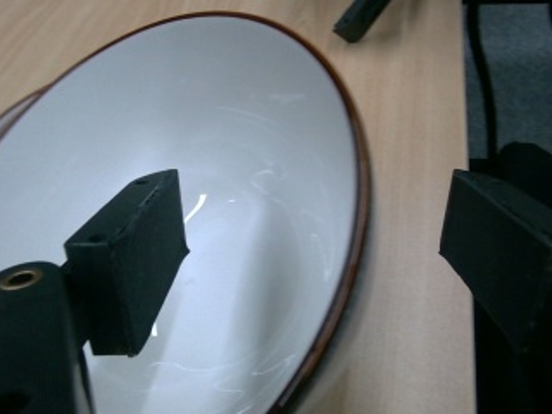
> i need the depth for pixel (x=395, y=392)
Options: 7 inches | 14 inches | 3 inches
7 inches
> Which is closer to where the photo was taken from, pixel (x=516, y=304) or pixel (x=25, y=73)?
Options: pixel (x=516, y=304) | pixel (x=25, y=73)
pixel (x=516, y=304)
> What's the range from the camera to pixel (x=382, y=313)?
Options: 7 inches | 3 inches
7 inches
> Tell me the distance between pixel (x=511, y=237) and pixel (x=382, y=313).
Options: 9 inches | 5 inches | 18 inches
5 inches
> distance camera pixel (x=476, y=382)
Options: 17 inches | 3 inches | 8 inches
8 inches
